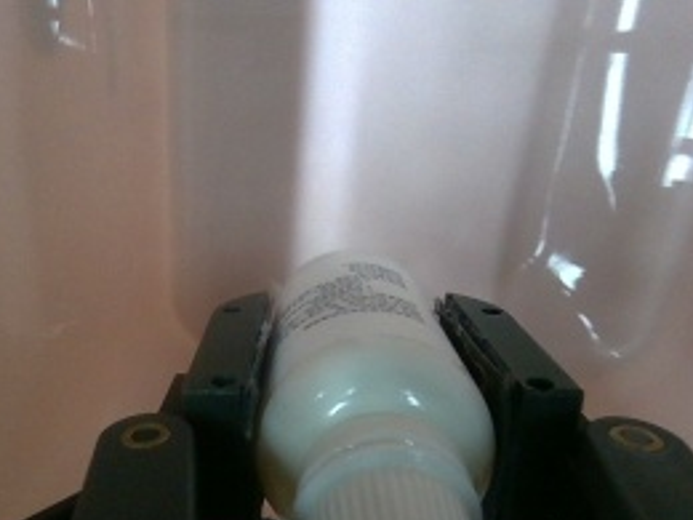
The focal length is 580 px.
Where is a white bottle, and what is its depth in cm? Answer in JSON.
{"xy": [374, 449], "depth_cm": 6.4}
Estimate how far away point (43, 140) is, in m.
0.154
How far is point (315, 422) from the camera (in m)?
0.071
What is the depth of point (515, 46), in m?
0.141
